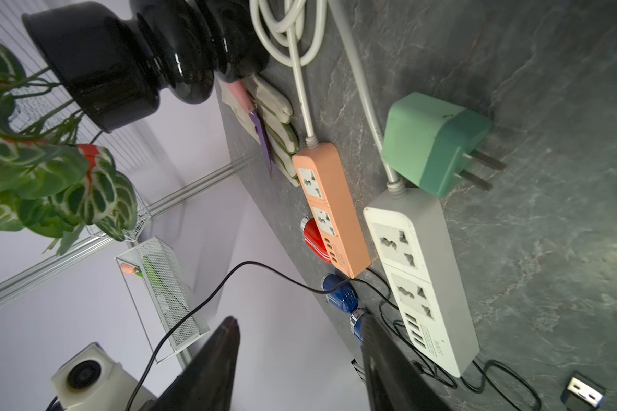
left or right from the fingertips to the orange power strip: right
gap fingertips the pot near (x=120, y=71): 230 millimeters
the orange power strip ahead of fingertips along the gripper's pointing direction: 156 millimeters
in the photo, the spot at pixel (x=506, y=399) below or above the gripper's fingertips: below
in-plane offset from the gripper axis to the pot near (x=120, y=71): 149 millimeters to the left, 91 millimeters up
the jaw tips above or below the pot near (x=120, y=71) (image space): below
